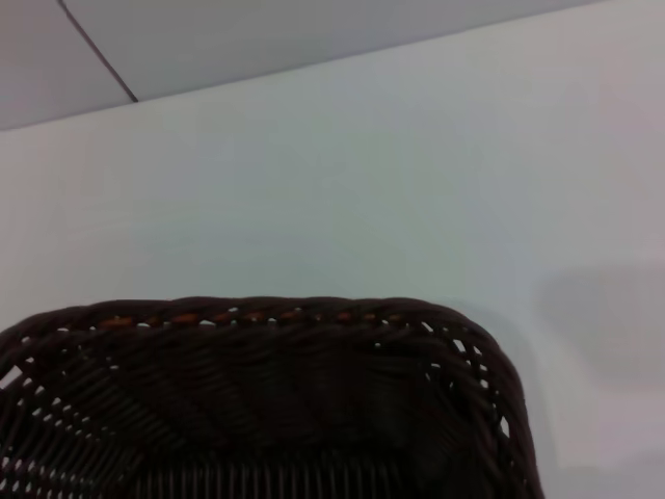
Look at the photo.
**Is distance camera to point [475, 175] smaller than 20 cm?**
No.

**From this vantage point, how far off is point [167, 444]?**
28.9 cm.

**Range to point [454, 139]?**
34.5 cm.

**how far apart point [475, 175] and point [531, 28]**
10.6 cm.

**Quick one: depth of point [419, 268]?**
31.2 cm.

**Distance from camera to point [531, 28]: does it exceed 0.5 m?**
No.

